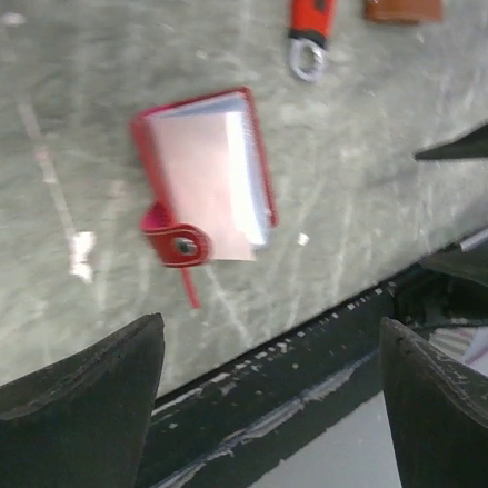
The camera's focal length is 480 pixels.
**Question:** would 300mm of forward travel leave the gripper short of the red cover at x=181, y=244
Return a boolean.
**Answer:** false

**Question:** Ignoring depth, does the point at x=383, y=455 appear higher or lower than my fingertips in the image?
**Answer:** lower

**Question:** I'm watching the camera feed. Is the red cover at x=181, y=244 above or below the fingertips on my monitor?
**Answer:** above

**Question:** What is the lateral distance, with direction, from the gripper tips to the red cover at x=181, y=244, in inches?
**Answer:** left by 2.6

